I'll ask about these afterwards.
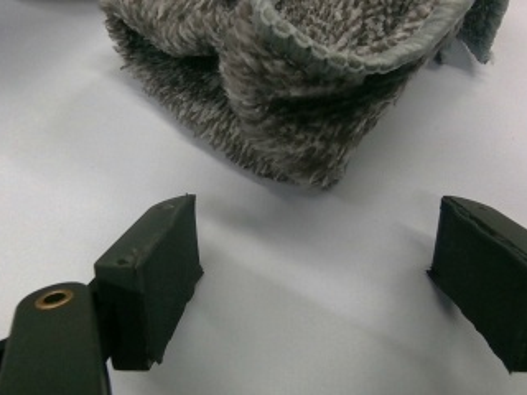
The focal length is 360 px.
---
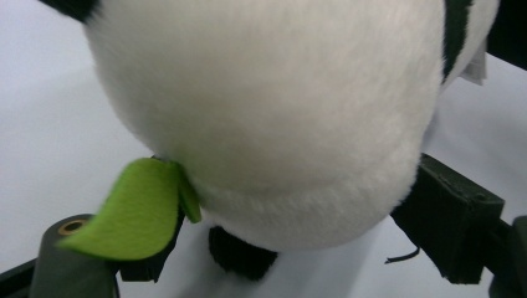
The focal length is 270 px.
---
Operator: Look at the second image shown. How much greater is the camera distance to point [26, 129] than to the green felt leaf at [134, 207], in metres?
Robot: 0.082 meters
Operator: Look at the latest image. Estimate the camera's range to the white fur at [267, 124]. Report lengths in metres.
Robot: 0.050 meters
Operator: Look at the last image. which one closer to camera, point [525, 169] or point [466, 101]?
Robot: point [525, 169]
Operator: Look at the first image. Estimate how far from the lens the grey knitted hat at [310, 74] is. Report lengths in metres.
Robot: 0.062 meters
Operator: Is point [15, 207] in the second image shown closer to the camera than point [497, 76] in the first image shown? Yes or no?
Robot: yes
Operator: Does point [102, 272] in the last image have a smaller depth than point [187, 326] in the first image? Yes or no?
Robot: yes
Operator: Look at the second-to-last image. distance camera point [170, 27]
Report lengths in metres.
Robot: 0.115 meters
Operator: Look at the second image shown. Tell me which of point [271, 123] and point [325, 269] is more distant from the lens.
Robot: point [325, 269]
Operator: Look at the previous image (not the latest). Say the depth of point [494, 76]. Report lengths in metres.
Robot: 0.142 meters
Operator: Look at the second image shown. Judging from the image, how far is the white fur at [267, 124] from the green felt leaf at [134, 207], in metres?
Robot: 0.034 meters
